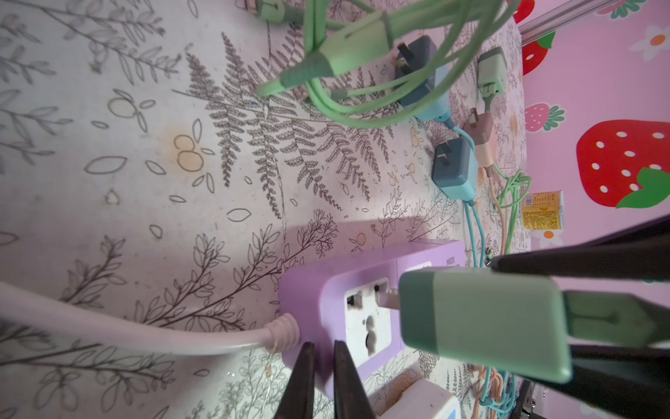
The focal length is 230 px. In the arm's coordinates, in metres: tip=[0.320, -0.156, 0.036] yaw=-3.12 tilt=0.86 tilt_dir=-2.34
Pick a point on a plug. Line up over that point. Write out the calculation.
Plug: at (482, 318)
Where the gripper would land: (300, 342)
Gap right in the image ≈ 0.020 m
Gap up in the image ≈ 0.021 m
Image right, in the arm's axes = (cos(yaw), sin(yaw)) = (cos(-3.12), sin(-3.12)) = (-1.000, -0.022)
Image up, in the arm's axes = (-sin(yaw), cos(yaw)) = (0.022, -1.000)
Move = gap right × image right + gap up × image up = 0.020 × (-1.000, -0.022) + 0.021 × (0.022, -1.000) = (-0.020, -0.021) m
Goal = tip + move = (0.320, -0.156) + (-0.020, -0.021) = (0.300, -0.177) m
Distance to move = √((-0.020)² + (-0.021)²) = 0.029 m
Lined up to begin with (within 0.02 m)? 0.029 ≥ 0.02, so no
